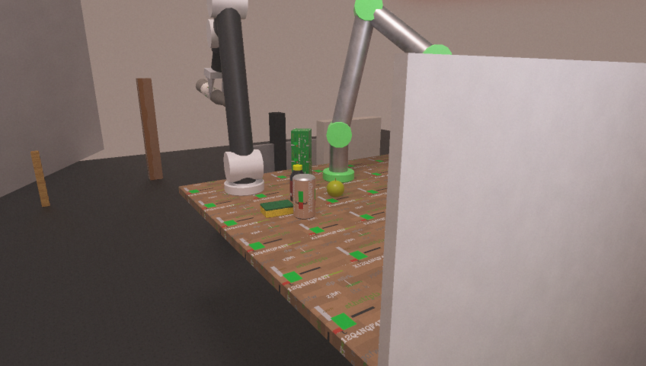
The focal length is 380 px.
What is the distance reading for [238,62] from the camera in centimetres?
127.3

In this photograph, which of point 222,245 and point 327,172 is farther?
point 222,245

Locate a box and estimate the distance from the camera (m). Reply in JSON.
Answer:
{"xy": [302, 149], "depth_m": 1.449}

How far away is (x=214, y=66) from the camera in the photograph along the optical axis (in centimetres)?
156.7

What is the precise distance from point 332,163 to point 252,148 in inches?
12.72

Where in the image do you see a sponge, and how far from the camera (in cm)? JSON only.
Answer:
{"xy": [276, 208], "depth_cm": 111.4}

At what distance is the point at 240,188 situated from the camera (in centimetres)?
129.5

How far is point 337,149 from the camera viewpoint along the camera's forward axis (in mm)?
1451

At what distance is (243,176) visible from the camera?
1306 mm

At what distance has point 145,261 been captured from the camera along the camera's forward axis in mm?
2247

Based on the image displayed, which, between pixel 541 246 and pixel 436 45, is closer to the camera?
pixel 541 246

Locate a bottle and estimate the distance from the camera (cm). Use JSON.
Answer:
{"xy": [215, 92], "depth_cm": 163.6}

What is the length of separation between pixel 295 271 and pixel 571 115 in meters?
0.59

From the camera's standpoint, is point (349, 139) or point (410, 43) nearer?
point (410, 43)

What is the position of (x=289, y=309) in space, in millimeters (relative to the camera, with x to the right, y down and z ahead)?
(-161, 599, 1806)

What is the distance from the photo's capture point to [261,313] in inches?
69.93

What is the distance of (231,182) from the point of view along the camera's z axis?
4.396ft

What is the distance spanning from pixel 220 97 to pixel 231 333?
3.324 feet

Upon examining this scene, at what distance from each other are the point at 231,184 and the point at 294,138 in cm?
29.8

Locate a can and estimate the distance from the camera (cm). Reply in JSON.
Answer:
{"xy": [304, 196], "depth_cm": 107.8}

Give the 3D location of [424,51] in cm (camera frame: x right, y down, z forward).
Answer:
(32.9, -42.6, 123.0)
